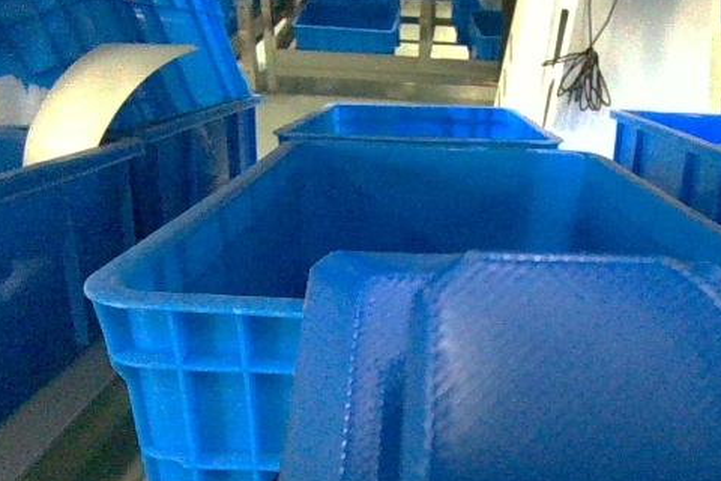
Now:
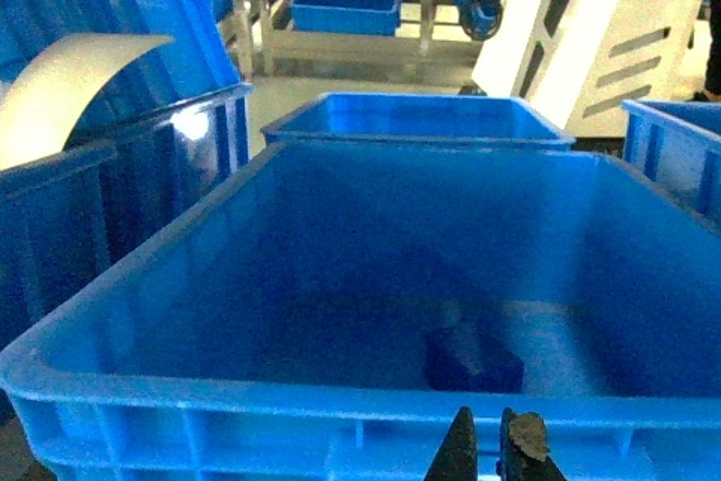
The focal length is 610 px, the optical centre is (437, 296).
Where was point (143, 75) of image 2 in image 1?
[165, 83]
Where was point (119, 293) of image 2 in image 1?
[171, 245]
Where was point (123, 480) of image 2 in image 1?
[185, 381]
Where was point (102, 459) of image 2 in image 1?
[169, 362]
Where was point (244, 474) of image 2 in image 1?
[282, 376]
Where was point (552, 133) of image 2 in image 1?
[541, 134]
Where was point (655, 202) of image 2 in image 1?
[632, 188]
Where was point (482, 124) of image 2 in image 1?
[478, 128]
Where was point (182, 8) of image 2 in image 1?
[199, 23]
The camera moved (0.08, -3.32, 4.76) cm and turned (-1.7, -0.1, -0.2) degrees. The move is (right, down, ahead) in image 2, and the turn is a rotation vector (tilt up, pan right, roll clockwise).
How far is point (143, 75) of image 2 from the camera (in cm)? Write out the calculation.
In image 1: (165, 83)
Lens distortion: small
Without the rotation = (165, 83) rotated by (1.7, 0.1, 0.2) degrees = (164, 62)
Disparity in x = 164 - 143 = 21 px
Pixels from centre = 164 - 437 = -273 px
Depth = (focal length * move right - pixels from centre * move ahead) / disparity = (610 * 0.08 - (-273) * 4.76) / 21 = (48.8 - (-1299.48)) / 21 = 1348.28 / 21 = 64.2 cm
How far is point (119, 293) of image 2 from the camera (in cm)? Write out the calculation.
In image 1: (171, 245)
Lens distortion: small
Without the rotation = (171, 245) rotated by (1.7, 0.1, 0.2) degrees = (172, 226)
Disparity in y = 226 - 293 = -67 px
Pixels from centre = 226 - 296 = -70 px
Depth = (focal length * move down - pixels from centre * move ahead) / disparity = (610 * (-3.32) - (-70) * 4.76) / (-67) = (-2025.2 - (-333.2)) / (-67) = -1692 / (-67) = 25.3 cm
